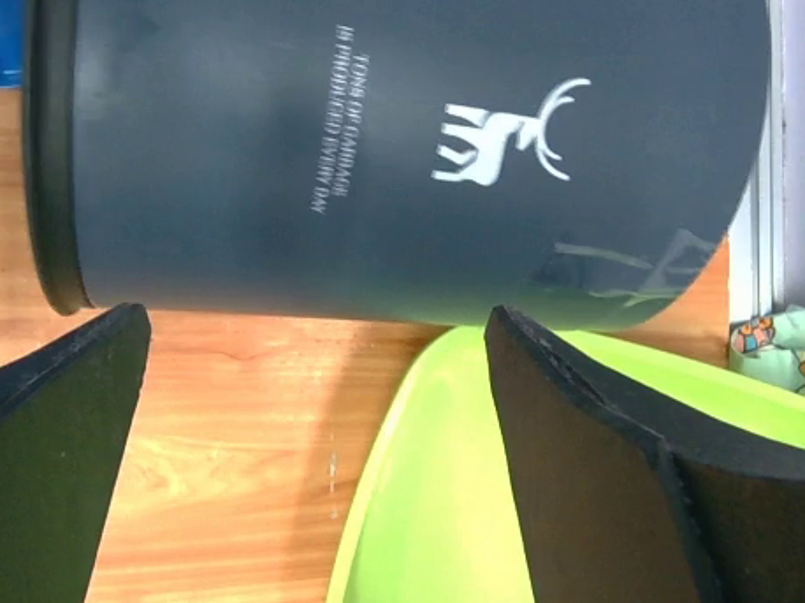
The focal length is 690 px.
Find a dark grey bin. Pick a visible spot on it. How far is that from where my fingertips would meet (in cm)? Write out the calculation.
Where the fingertips would meet: at (314, 325), depth ≈ 14.9 cm
Dark grey bin: at (385, 83), depth ≈ 22.6 cm
Ahead = object depth - fingertip depth = 22.6 - 14.9 = 7.7 cm
Right of the fingertips ≈ 2.0 cm
Down from the fingertips ≈ -6.9 cm
Total distance = sqrt(ahead^2 + right^2 + down^2) = sqrt(7.7^2 + 2.0^2 + (-6.9)^2) = 10.5 cm
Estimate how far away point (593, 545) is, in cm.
9.0
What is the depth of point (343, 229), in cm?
24.7
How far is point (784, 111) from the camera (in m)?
0.538
